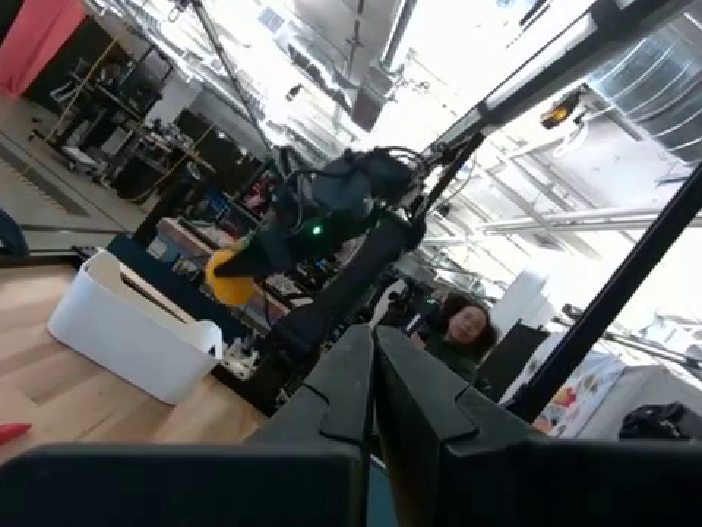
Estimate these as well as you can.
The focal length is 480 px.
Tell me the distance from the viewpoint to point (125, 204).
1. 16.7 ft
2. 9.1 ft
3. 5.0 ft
1.

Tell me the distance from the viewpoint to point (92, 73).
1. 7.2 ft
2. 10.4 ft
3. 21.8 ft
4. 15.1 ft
4.

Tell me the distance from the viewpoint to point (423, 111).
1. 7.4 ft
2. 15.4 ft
2.

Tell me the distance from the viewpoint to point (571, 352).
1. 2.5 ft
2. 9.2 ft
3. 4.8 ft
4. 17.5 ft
1.

